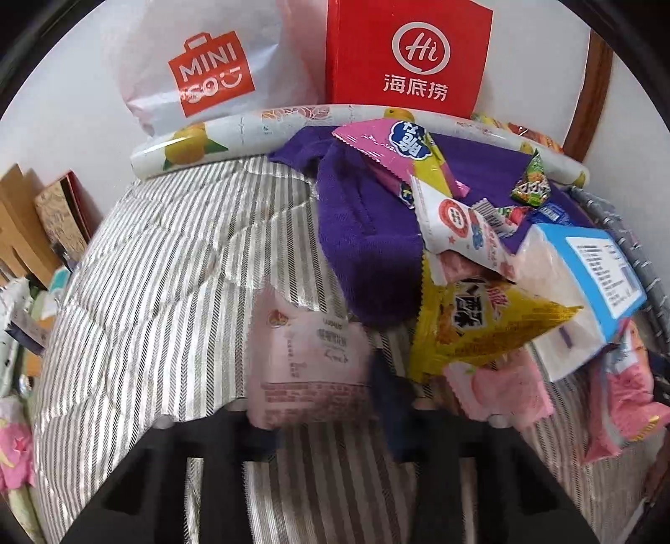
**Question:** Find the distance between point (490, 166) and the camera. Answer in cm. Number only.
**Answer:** 27.8

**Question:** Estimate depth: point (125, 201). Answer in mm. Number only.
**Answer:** 222

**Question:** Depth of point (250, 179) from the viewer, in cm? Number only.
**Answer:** 23.6

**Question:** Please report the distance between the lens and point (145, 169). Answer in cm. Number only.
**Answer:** 22.9

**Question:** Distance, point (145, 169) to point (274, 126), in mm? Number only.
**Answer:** 169

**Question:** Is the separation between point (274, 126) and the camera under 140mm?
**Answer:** no

